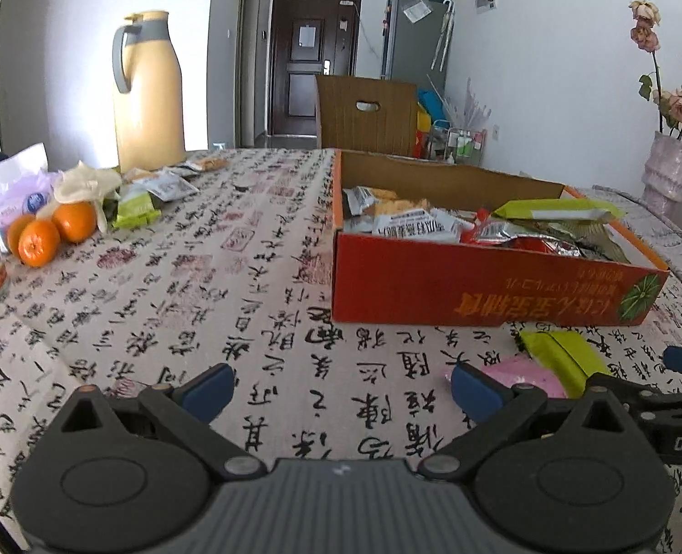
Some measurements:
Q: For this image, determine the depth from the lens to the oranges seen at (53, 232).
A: 0.9 feet
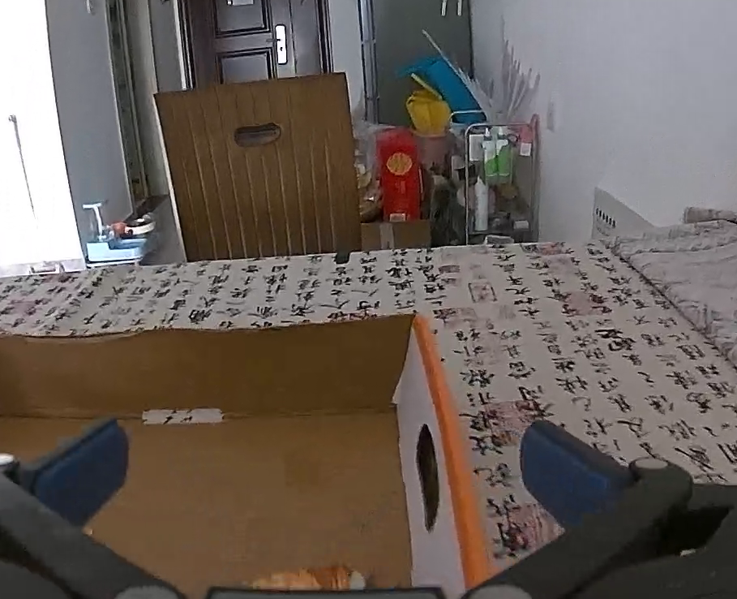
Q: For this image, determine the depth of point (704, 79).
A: 3.0 feet
